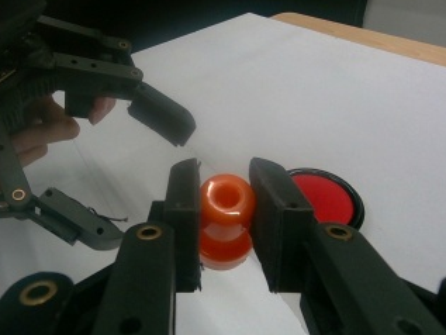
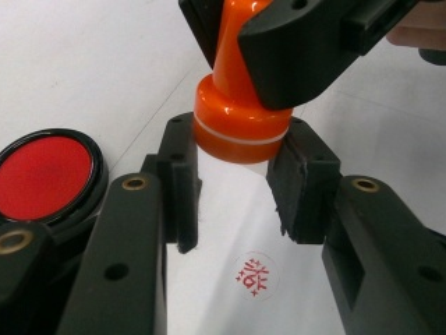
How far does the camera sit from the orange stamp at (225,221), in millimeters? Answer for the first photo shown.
90 mm.
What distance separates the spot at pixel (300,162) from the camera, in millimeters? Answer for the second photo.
78 mm.
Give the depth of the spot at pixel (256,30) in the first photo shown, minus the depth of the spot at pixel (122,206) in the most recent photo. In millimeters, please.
437 mm.
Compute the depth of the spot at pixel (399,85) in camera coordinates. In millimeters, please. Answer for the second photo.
227 mm.
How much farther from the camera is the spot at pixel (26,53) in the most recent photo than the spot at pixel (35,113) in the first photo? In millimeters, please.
64 mm.
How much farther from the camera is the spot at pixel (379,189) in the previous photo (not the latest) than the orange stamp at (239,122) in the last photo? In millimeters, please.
162 mm.
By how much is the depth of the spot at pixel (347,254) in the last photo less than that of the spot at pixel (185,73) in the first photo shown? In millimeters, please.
340 mm.
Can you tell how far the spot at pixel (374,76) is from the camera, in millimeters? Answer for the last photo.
233 mm.
